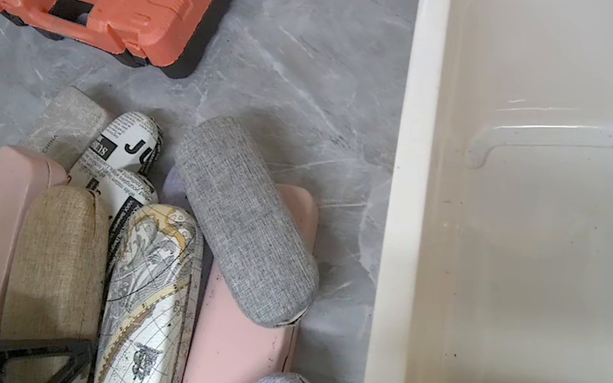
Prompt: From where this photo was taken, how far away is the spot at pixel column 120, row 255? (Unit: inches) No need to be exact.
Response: 12 in

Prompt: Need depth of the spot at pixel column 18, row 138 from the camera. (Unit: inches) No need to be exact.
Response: 19 in

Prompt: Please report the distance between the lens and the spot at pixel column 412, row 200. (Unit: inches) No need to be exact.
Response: 6 in

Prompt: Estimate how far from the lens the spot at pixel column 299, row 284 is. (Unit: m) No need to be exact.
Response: 0.27 m

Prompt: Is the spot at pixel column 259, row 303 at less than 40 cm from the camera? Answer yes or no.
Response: yes

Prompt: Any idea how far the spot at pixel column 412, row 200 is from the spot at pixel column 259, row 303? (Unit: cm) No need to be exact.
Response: 15 cm

